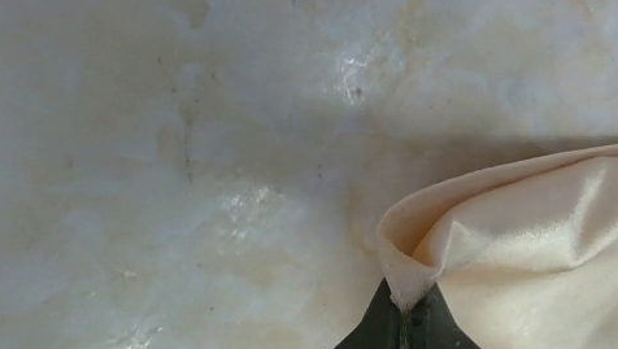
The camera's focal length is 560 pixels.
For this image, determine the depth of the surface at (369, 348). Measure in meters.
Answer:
0.094 meters
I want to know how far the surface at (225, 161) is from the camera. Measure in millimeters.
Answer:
149 millimeters
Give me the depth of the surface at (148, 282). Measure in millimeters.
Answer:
162 millimeters
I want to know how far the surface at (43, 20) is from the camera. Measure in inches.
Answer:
4.9 inches
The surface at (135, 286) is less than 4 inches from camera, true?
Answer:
nope
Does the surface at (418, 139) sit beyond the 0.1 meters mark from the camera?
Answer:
yep
